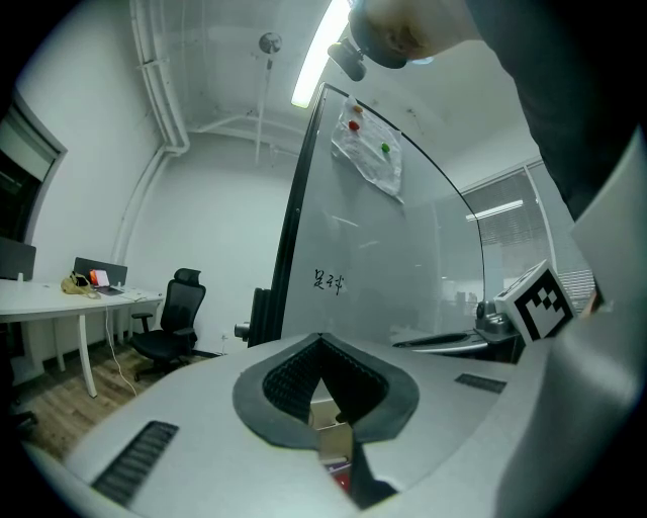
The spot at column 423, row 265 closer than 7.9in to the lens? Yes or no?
no

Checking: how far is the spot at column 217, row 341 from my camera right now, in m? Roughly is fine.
1.64m

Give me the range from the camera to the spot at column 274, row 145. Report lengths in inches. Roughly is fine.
83in

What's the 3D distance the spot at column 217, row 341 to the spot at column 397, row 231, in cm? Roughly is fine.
233cm

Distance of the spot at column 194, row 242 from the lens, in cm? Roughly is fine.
163cm

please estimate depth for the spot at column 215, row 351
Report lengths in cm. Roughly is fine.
160cm

